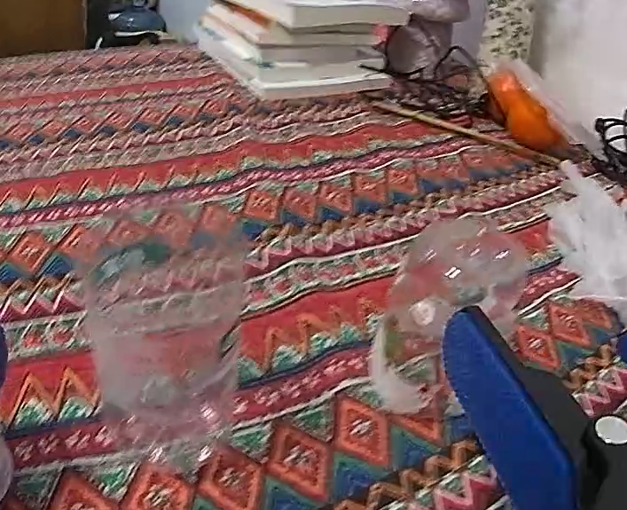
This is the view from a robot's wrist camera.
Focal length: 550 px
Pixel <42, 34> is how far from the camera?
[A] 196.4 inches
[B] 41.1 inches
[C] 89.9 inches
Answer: B
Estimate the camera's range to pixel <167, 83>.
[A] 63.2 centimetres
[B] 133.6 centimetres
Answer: A
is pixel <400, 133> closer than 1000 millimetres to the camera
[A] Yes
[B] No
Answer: A
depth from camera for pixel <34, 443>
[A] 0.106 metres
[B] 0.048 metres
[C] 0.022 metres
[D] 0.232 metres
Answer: D
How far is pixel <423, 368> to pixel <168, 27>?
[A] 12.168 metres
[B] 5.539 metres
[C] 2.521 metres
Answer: C
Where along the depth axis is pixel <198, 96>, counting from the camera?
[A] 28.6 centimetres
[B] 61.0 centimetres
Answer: B
